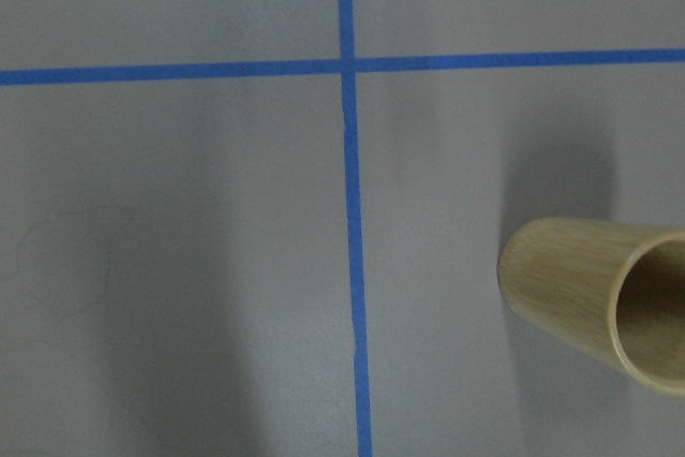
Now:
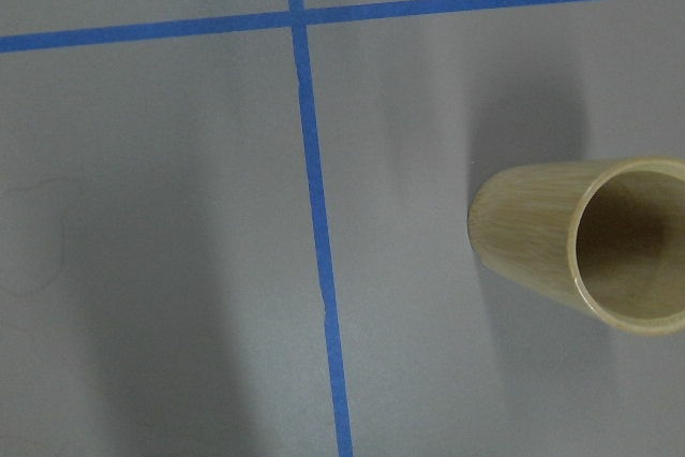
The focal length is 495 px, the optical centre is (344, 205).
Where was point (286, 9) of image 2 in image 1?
[337, 56]
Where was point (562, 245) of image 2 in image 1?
[601, 307]
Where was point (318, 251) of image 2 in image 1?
[353, 288]
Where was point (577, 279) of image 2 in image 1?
[615, 340]
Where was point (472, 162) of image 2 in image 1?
[505, 211]
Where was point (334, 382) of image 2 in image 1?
[361, 416]
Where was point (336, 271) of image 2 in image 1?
[368, 308]
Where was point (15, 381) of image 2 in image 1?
[53, 397]
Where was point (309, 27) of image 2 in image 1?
[358, 74]
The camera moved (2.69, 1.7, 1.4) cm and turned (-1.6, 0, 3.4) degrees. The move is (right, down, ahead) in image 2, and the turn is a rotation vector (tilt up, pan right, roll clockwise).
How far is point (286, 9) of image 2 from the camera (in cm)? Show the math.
Match in image 1: (337, 56)
Lens distortion: small
Without the rotation = (337, 56) rotated by (1.6, 0, -3.4) degrees = (328, 41)
Disparity in x = 328 - 286 = 42 px
Pixels from centre = 328 - 344 = -16 px
Depth = (focal length × move right - pixels from centre × move ahead) / disparity = (495 × 2.69 - (-16) × 1.4) / 42 = (1331.55 - (-22.4)) / 42 = 1353.95 / 42 = 32.2 cm
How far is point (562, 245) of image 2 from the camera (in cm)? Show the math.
Match in image 1: (601, 307)
Lens distortion: small
Without the rotation = (601, 307) rotated by (1.6, 0, -3.4) degrees = (605, 277)
Disparity in x = 605 - 562 = 43 px
Pixels from centre = 605 - 344 = 261 px
Depth = (focal length × move right - pixels from centre × move ahead) / disparity = (495 × 2.69 - 261 × 1.4) / 43 = (1331.55 - 365.4) / 43 = 966.15 / 43 = 22.5 cm
